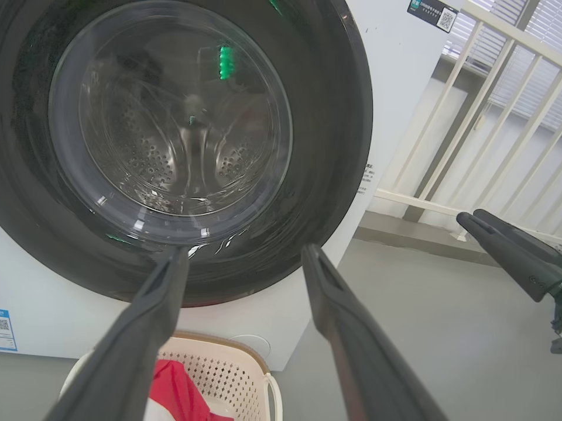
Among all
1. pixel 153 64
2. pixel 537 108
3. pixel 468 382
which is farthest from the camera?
pixel 537 108

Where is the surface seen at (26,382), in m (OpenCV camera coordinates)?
(-0.448, 0.306, 0.449)

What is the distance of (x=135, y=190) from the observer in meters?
0.419

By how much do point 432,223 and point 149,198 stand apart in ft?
5.904

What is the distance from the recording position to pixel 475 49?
4.431ft

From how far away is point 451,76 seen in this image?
1.363 metres

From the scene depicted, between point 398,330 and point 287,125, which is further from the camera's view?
point 398,330

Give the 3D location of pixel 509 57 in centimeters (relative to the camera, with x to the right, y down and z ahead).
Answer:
(108.8, -72.9, 138.3)

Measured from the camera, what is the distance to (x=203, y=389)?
0.528 meters

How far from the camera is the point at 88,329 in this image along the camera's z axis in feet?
1.528

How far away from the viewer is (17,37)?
24.6 centimetres

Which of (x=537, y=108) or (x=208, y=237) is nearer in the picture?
(x=208, y=237)

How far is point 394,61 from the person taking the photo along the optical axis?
366mm

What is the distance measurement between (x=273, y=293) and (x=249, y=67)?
367 millimetres

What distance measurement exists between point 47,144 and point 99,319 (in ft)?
1.004

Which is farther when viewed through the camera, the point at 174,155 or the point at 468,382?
the point at 468,382

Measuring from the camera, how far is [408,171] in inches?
61.67

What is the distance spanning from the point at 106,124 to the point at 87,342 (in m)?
0.390

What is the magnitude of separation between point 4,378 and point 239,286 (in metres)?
0.459

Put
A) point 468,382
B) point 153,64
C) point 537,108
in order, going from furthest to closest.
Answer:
point 537,108 → point 468,382 → point 153,64

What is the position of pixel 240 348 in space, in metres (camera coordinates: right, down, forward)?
(-0.072, 0.251, 0.512)

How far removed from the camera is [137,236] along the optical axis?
414 millimetres

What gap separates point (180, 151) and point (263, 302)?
0.981ft
